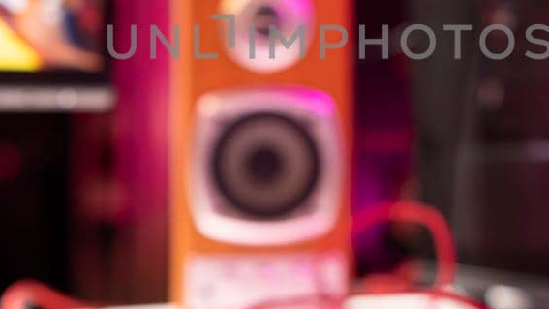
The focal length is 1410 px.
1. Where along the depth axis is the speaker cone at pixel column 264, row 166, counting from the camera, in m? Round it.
0.71 m
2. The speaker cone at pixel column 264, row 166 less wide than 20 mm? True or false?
false
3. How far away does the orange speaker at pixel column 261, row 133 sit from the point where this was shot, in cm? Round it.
71 cm
